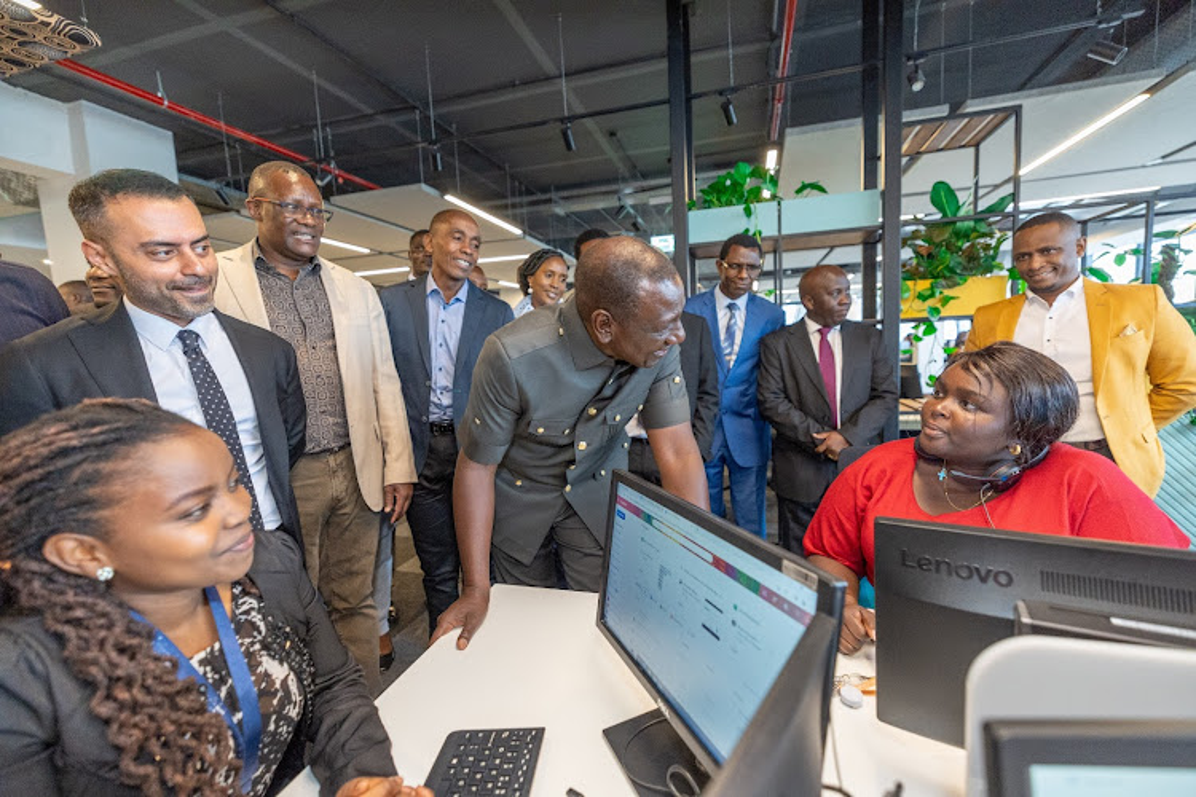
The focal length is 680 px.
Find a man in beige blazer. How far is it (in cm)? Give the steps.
Location: (330, 391)
Endpoints: (278, 161), (378, 687)
Span in pixels = sqrt((378 - 278)**2 + (687 - 161)**2) = 535 px
True span ~ 145.8 cm
Depth = focal length * true span / span in pixels = 680 * 145.8 / 535 = 185.3 cm
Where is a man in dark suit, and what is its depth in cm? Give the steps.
Location: (439, 386)
Endpoints: (429, 625), (448, 211)
Span in pixels = sqrt((448 - 429)**2 + (625 - 211)**2) = 414 px
True span ~ 135.1 cm
Depth = focal length * true span / span in pixels = 680 * 135.1 / 414 = 221.9 cm
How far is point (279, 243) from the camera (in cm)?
178.5
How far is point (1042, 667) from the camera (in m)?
0.691
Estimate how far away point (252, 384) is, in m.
1.500
